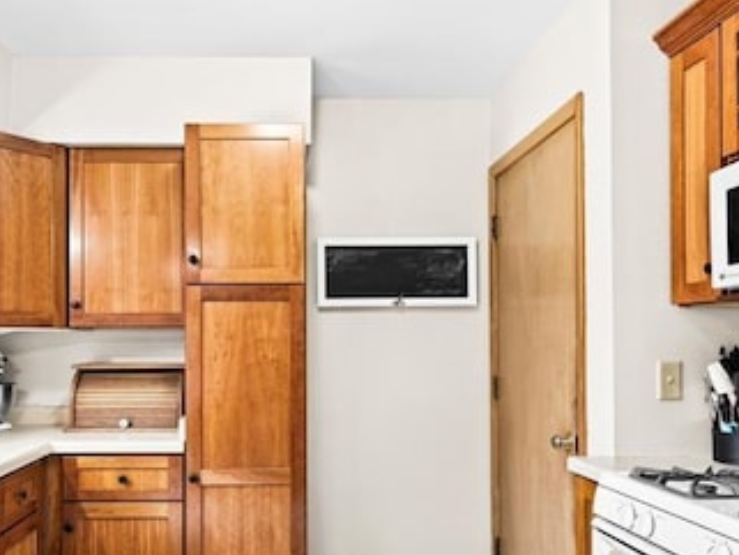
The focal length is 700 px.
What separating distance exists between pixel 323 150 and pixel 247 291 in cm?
107

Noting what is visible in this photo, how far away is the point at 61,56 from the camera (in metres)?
2.92

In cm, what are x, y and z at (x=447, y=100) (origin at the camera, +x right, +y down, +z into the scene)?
(36, -85, 358)

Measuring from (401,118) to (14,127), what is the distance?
1769 mm

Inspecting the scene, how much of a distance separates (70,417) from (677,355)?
2.39 meters

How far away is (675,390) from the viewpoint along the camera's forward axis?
225 cm

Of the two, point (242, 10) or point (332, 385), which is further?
point (332, 385)

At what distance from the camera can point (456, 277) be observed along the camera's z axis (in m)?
3.45

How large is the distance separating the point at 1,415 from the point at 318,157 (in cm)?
187

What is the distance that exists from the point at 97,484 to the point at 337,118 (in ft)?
6.66

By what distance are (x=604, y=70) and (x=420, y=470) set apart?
6.28 ft

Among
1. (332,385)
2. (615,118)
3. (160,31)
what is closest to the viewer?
(615,118)

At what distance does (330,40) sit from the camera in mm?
2883

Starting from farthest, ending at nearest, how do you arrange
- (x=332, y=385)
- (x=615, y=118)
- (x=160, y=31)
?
(x=332, y=385) > (x=160, y=31) > (x=615, y=118)

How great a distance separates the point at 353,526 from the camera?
10.8 ft

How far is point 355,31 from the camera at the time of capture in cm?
282

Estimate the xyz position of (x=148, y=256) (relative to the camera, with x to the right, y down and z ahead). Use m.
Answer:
(-0.94, -0.08, 2.88)

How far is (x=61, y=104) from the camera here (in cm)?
289

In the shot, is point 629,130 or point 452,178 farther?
point 452,178

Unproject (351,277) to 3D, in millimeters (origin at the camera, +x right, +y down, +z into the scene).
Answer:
(-102, 9, 3384)

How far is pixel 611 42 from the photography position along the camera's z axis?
7.77ft

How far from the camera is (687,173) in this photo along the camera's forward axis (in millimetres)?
2235

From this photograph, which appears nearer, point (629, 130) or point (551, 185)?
point (629, 130)
